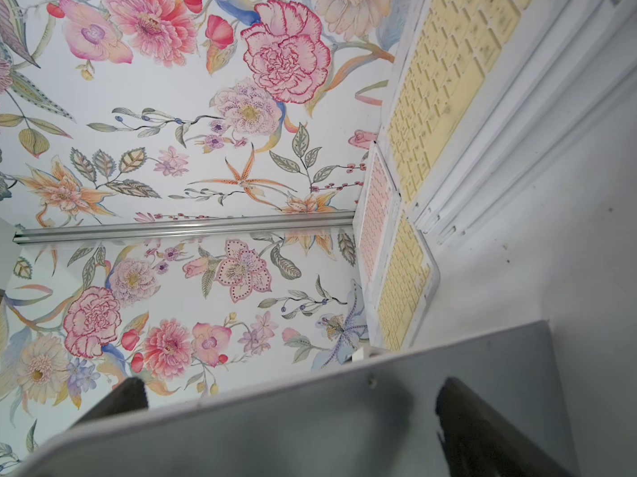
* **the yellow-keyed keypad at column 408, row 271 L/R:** Right
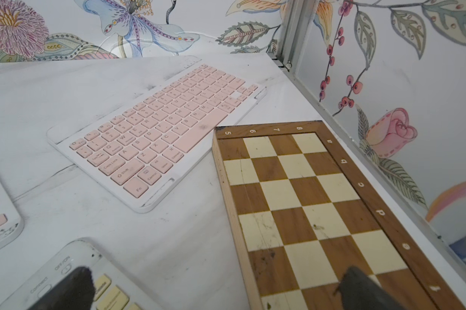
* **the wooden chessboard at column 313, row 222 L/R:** Right
